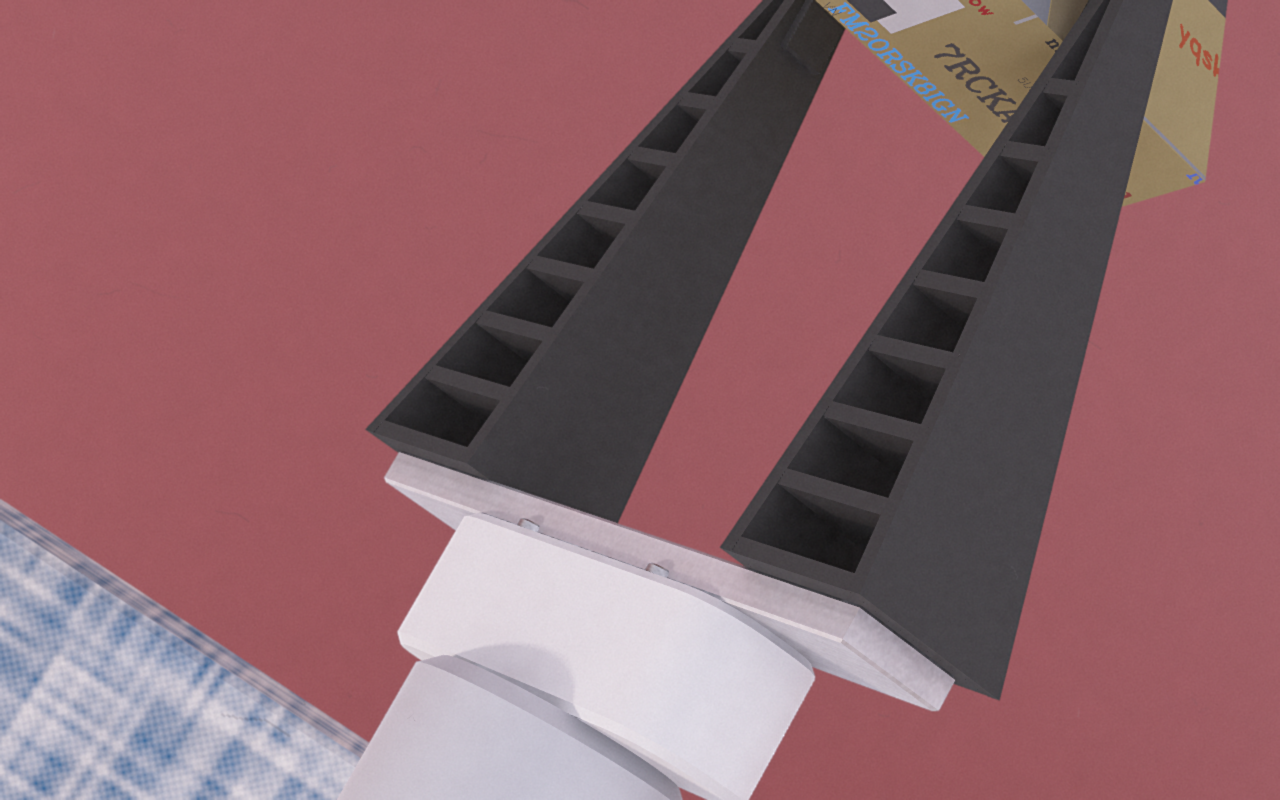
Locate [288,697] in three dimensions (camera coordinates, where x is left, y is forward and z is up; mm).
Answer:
(76, 697, -64)

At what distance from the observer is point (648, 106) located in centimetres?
135.0

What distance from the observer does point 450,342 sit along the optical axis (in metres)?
0.542

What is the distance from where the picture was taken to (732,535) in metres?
0.464

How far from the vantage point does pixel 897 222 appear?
1.351m

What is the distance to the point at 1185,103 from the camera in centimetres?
51.5

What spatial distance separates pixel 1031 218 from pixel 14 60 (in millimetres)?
945

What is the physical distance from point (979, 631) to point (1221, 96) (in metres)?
0.928

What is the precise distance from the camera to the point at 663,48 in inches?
53.14

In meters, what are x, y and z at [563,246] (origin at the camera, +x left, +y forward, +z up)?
(0.013, 0.544, 0.026)

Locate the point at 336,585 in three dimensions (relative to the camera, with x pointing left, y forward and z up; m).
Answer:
(0.128, 1.353, -0.078)

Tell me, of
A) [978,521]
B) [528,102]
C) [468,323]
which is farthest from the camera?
[528,102]

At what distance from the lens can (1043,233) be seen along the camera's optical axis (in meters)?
0.470

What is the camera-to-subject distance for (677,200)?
1.750ft

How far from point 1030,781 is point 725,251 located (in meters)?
0.847

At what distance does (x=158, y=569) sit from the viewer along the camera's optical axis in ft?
4.438

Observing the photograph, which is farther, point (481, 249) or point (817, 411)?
point (481, 249)

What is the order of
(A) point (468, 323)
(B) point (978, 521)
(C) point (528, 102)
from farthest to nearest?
(C) point (528, 102) > (A) point (468, 323) > (B) point (978, 521)

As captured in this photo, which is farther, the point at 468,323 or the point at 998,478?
the point at 468,323

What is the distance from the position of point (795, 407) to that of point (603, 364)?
82.5 cm

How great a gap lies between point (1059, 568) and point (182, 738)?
726 millimetres

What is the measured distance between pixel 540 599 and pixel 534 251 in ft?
0.252
